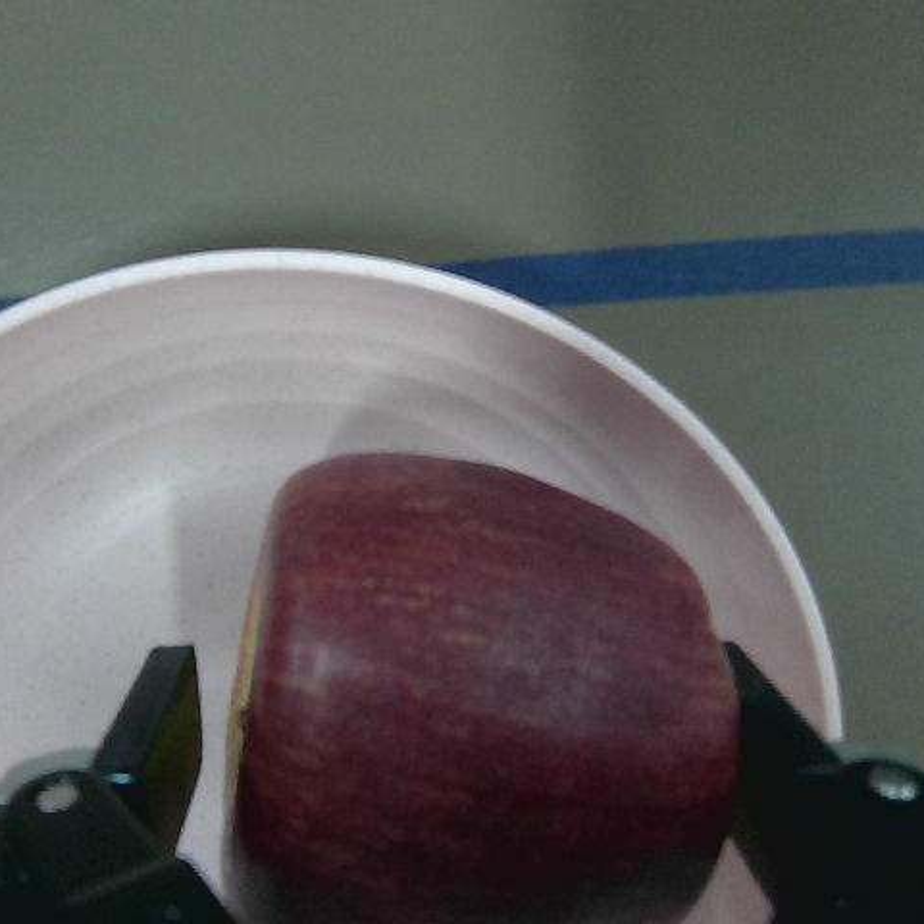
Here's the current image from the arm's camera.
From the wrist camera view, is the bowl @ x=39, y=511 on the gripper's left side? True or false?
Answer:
True.
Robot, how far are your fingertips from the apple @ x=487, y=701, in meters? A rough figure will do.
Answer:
About 0.06 meters.
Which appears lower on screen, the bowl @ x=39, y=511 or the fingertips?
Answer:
The fingertips.
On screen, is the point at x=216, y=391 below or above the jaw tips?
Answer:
Above.
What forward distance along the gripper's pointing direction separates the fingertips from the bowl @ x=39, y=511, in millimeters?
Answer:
About 12 millimeters.
